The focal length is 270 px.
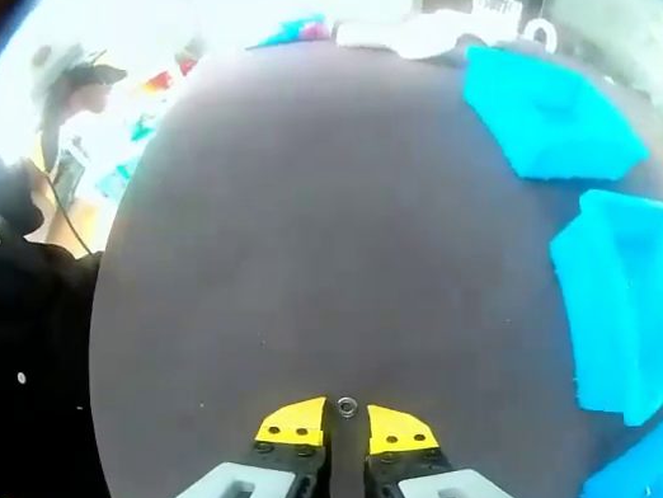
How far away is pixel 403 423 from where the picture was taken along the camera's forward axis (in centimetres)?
7.9

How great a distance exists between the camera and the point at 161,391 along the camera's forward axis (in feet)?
0.41

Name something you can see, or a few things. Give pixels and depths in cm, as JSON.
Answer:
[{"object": "dark tabletop", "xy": [314, 243], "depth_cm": 15.1}]

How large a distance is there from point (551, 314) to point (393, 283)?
0.10 meters

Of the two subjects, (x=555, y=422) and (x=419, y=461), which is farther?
(x=555, y=422)

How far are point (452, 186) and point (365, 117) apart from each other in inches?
3.51

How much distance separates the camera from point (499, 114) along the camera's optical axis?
155 millimetres

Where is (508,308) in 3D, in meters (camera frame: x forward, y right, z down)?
(0.119, 0.094, 0.030)

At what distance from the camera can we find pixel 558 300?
0.12 m

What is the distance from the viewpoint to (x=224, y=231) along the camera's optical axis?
0.16m

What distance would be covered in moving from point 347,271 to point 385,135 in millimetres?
108

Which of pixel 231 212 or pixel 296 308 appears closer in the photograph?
pixel 296 308

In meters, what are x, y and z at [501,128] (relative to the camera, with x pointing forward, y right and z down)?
(0.159, 0.124, -0.095)

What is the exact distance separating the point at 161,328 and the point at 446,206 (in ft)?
0.63

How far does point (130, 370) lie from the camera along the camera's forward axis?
133 mm

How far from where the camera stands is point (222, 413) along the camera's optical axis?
11.6 cm

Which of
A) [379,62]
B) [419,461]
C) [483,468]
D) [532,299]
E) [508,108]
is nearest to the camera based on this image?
[419,461]

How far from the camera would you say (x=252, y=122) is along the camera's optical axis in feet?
0.69
